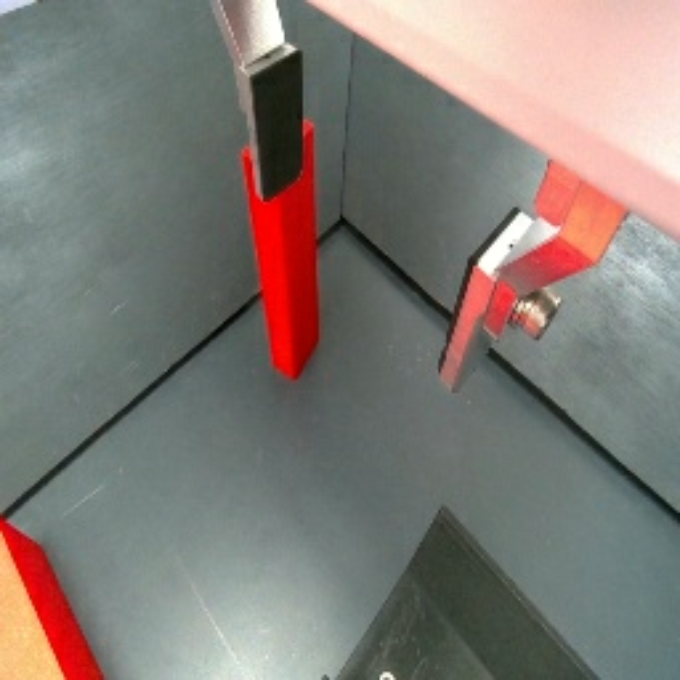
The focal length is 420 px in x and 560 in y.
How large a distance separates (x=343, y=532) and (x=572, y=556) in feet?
0.494

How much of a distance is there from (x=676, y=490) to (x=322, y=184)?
32.8 centimetres

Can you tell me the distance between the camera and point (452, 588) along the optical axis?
0.245 meters

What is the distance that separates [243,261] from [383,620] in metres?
0.235

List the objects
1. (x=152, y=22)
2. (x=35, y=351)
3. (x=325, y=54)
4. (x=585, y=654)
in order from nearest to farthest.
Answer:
(x=585, y=654) < (x=35, y=351) < (x=152, y=22) < (x=325, y=54)

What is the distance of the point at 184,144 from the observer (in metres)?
0.330

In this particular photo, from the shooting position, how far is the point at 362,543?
276 mm

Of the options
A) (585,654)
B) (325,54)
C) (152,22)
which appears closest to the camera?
(585,654)

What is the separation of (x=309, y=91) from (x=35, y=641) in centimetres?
36.1

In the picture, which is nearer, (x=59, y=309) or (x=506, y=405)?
(x=59, y=309)

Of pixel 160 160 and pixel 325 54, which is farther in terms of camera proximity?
pixel 325 54

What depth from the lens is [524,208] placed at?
32.5 cm

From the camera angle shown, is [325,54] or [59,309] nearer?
[59,309]

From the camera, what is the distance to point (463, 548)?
24.2 centimetres

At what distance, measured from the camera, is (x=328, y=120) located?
15.63 inches

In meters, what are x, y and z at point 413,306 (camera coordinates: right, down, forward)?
(0.072, -0.024, 0.370)

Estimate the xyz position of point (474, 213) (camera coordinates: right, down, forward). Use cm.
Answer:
(11.8, -8.0, 34.4)

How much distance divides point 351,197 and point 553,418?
230mm

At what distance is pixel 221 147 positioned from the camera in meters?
0.346

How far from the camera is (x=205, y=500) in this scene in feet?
0.950

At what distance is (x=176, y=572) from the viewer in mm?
268

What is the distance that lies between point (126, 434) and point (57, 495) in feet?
0.174

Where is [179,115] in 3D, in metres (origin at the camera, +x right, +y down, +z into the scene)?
(-0.121, -0.135, 0.327)
